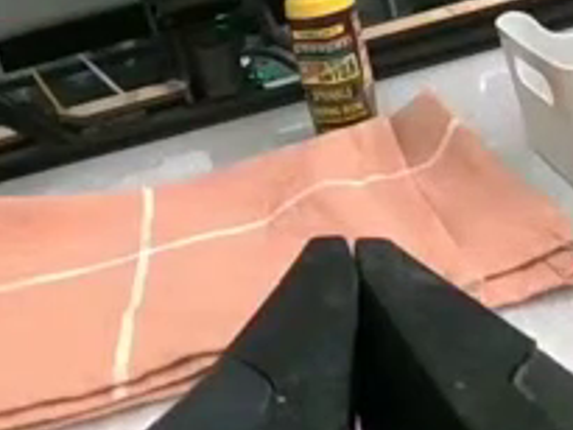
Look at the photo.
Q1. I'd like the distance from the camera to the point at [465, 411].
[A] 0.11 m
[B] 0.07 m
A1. B

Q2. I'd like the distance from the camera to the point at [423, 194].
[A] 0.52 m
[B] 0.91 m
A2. A

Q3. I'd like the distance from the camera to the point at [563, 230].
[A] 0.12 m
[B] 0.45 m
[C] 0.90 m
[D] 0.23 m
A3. B

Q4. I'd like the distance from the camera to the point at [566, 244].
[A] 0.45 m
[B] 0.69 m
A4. A

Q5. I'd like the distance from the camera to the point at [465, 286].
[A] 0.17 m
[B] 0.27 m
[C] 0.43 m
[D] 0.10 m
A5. C

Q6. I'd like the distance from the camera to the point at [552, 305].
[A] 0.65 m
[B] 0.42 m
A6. B

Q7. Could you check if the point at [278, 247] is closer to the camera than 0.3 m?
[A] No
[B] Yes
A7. A

